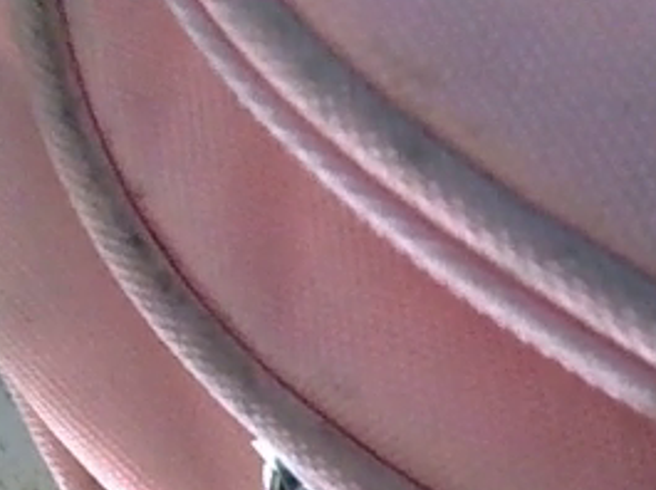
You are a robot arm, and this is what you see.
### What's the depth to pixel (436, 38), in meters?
0.073 m.

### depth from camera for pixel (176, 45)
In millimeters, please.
90 mm.

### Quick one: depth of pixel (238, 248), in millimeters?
86 mm.

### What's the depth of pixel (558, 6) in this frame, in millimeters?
70 mm.

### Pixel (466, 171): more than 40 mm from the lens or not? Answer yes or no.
Yes.

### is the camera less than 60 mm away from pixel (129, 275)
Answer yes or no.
No.

